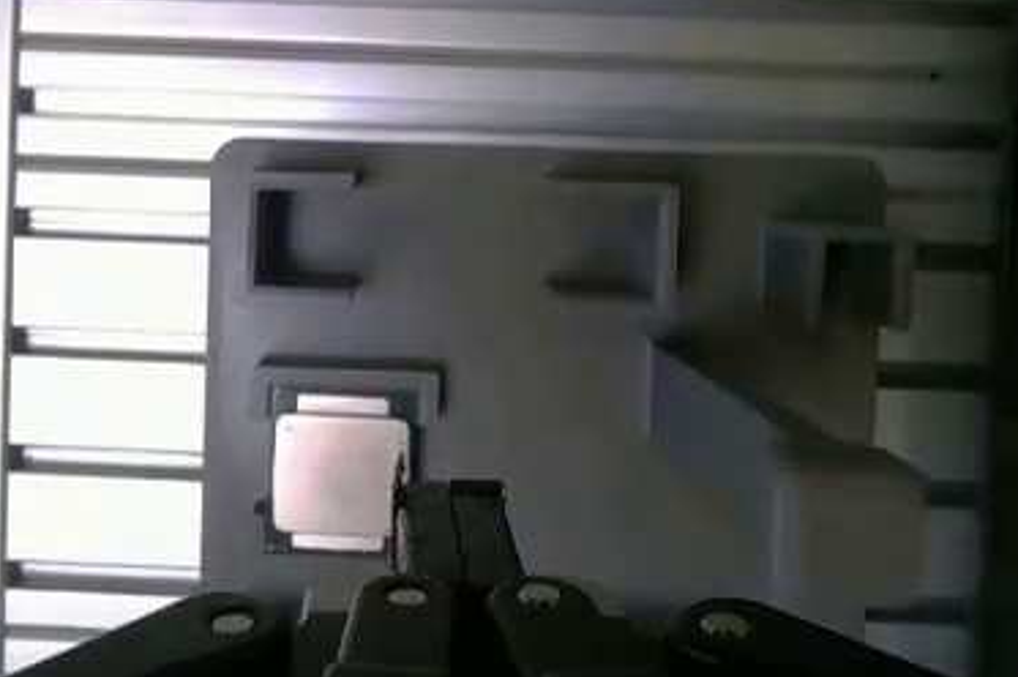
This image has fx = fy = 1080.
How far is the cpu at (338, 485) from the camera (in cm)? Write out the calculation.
True span ≈ 4.4 cm
Edge pixels: (336, 552), (341, 419)
Apparent span = √((341 - 336)² + (552 - 419)²) = 133 px
Distance from the camera = focal length × true span / apparent span = 1080 × 4.4 / 133 = 35.7 cm
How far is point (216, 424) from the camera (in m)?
0.351
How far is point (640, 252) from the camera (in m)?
0.333
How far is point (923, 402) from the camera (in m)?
0.354
